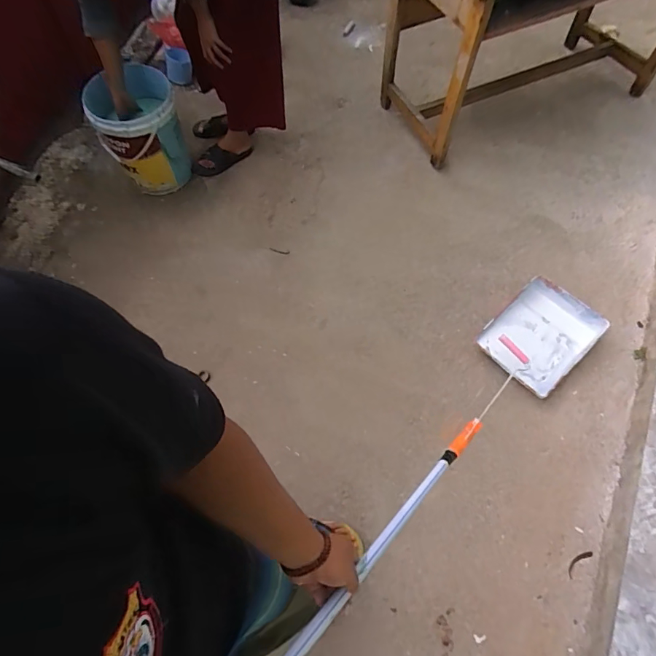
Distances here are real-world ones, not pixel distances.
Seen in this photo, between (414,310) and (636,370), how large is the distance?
2.390 ft

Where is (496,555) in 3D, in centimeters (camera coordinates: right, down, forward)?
(46.4, 62.8, 119.3)

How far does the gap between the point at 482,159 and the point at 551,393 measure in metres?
1.06

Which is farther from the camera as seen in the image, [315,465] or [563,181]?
[563,181]

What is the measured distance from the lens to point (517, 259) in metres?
1.63

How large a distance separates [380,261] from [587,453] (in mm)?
926

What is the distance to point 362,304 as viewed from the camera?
1568 millimetres

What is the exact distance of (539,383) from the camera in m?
1.35

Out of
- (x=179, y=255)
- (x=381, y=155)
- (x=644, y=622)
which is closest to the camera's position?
(x=644, y=622)

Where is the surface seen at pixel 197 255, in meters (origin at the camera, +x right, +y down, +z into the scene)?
(-0.516, -0.286, 1.701)

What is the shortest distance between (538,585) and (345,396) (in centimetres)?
73.7

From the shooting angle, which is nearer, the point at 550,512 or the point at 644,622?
the point at 644,622

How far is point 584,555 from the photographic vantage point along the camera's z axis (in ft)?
3.85

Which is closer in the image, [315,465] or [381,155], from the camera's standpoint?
[315,465]

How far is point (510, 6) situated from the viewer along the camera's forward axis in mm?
1371

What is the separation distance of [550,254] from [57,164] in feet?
6.59

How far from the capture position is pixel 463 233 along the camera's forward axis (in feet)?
5.53

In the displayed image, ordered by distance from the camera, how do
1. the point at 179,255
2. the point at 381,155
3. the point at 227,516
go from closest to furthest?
the point at 227,516, the point at 179,255, the point at 381,155

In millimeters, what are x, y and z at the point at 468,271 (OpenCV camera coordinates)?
(521, -210, 1604)

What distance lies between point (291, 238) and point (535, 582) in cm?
137.5

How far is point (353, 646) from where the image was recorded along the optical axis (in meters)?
1.11

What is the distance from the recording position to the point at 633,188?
1.78 m

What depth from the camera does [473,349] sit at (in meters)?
1.45
